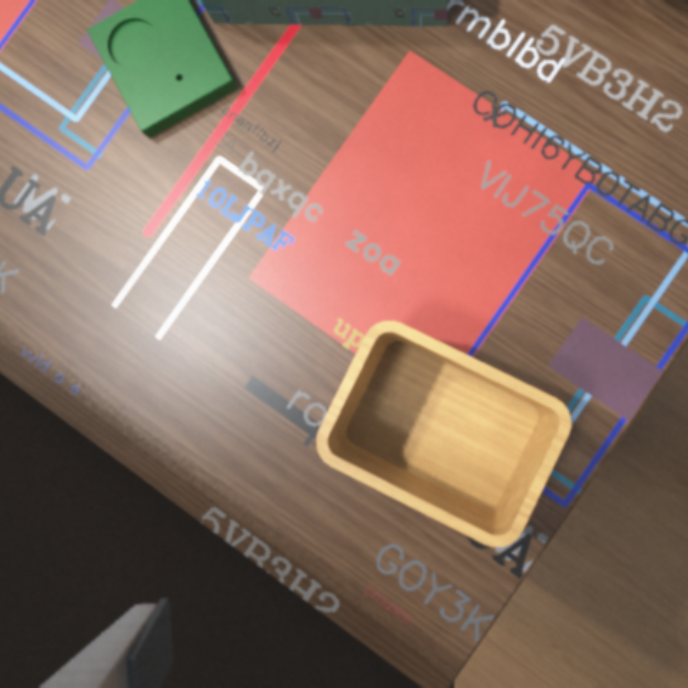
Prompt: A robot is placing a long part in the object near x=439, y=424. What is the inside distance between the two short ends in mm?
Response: 97 mm

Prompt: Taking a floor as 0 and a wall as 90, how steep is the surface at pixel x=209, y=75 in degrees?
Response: 0 deg

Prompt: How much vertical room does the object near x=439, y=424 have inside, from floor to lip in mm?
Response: 66 mm

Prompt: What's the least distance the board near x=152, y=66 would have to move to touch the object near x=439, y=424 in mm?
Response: 179 mm

